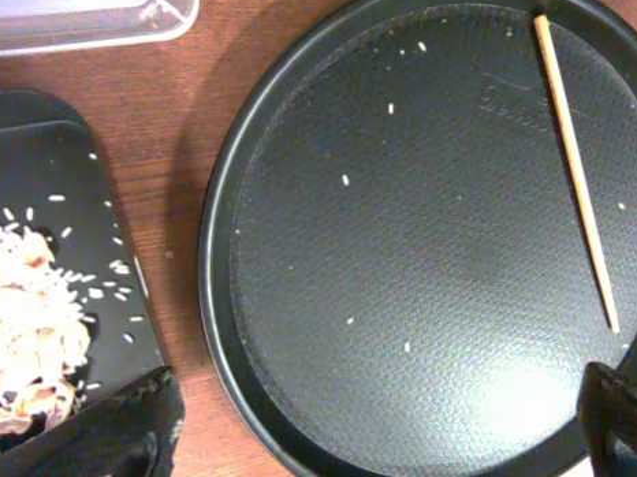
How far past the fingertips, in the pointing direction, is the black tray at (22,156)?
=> 146 mm
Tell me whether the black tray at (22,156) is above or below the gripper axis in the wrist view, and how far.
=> 9 mm up
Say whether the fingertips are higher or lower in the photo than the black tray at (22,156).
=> Lower
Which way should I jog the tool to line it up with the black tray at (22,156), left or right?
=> Left
